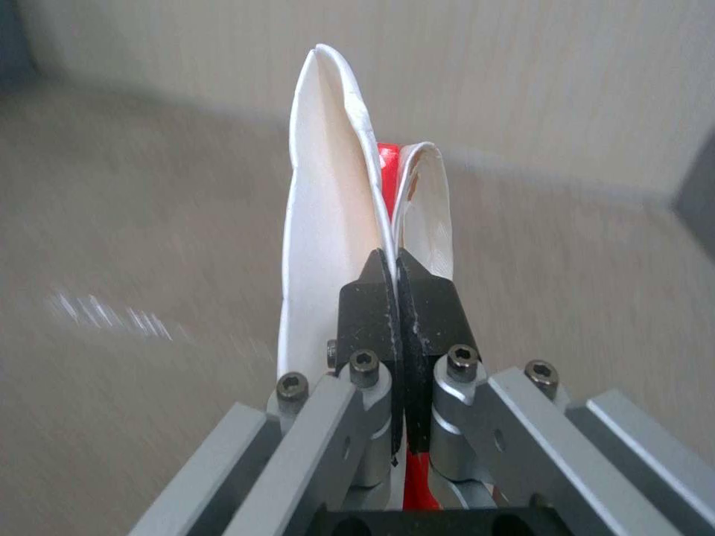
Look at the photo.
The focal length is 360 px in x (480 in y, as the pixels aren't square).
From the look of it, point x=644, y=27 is 49.7 cm from the camera.
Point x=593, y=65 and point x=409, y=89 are 27.4 cm apart.
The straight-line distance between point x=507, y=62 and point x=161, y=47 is 58.7 cm.
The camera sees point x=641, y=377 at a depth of 32.5 cm.
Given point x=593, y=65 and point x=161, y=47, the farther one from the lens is point x=161, y=47.
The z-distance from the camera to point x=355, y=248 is 16.4 cm.
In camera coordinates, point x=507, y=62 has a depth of 55.7 cm.
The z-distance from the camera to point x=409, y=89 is 60.9 cm.
